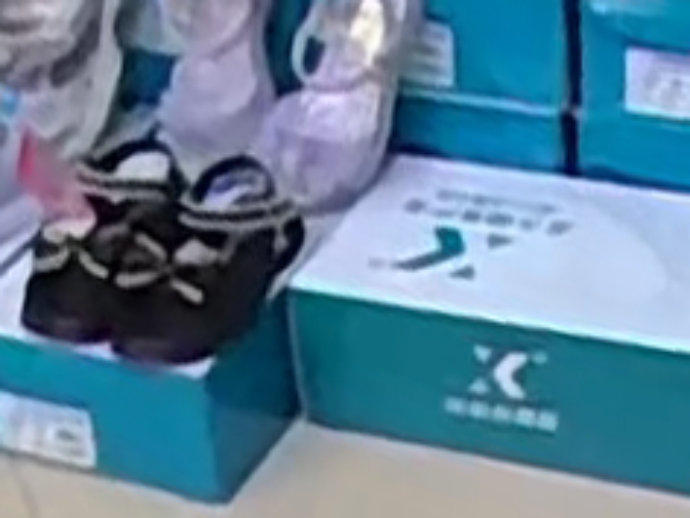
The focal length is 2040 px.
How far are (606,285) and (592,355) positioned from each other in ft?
0.193

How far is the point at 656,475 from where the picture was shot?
1.400 meters

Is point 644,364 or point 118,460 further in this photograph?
point 118,460

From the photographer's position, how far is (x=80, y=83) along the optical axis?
5.346 feet

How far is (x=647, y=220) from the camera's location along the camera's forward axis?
1.523 metres

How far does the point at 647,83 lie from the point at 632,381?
0.866 ft

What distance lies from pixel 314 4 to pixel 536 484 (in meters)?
0.409

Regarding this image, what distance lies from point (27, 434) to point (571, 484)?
42.4cm

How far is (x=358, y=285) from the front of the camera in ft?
4.931

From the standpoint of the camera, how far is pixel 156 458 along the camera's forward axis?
1518 mm

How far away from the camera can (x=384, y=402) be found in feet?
4.823

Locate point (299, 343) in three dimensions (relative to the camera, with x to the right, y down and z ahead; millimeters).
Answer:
(-33, 62, 1490)

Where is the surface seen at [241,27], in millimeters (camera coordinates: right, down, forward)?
(-75, -169, 1518)

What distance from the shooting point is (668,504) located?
4.534 ft

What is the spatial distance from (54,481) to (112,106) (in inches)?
15.04

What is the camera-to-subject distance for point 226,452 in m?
1.471

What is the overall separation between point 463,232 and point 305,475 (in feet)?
0.803

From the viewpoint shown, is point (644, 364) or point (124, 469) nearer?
point (644, 364)

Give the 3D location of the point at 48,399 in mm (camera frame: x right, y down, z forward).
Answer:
(-216, 103, 1515)

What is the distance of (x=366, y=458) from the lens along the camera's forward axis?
4.719 feet
